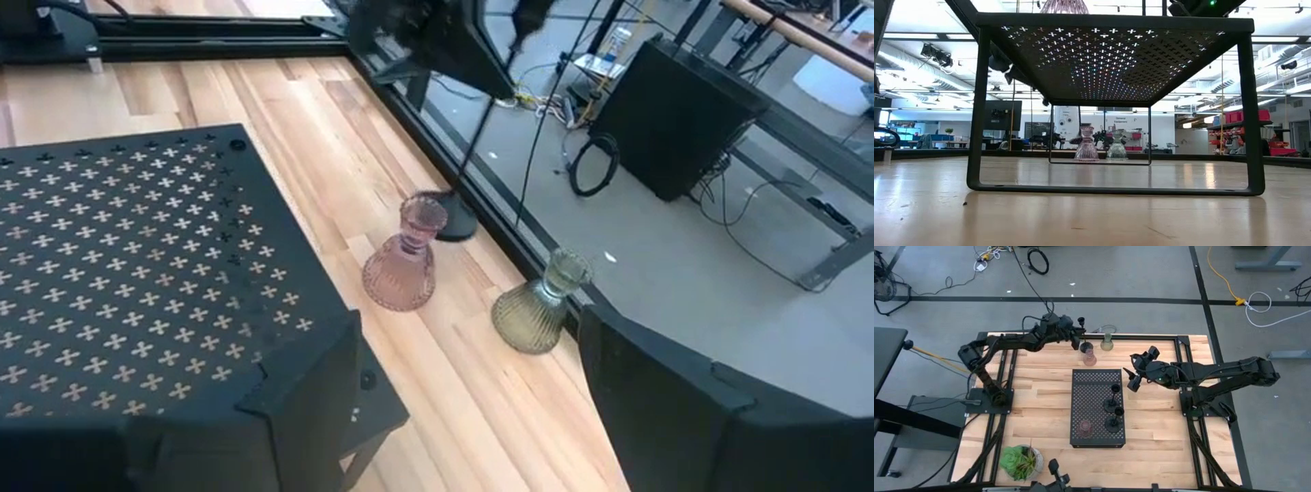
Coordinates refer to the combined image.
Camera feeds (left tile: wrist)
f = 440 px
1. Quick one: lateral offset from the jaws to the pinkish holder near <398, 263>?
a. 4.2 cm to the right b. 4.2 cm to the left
b.
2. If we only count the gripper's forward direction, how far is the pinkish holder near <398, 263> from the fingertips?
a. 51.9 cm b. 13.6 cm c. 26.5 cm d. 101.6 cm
c.
